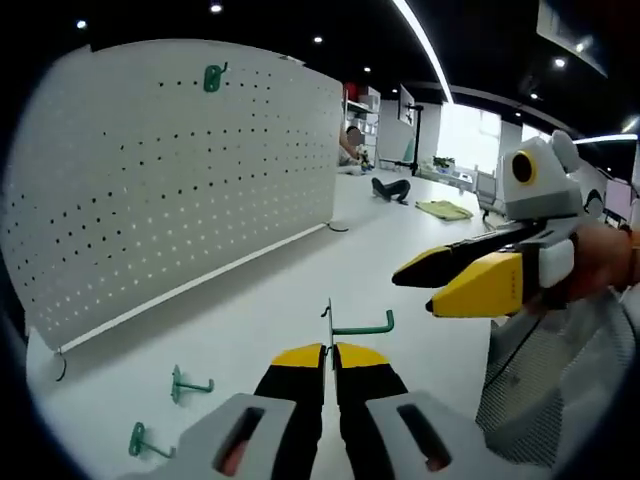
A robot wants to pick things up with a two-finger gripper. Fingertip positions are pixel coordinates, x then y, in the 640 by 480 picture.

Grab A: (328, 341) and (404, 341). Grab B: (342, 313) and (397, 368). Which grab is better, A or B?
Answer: A

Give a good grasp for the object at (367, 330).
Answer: [[324, 343], [405, 333]]

